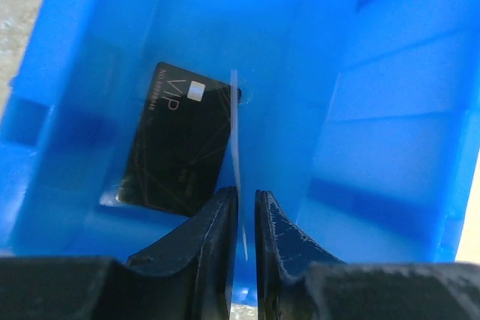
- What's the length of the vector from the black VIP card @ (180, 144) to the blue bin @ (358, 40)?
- About 13.4 cm, straight-line.
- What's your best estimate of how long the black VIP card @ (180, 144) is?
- It measures roughly 8.3 cm.
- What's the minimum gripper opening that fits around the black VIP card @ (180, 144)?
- It measures about 5.2 cm.
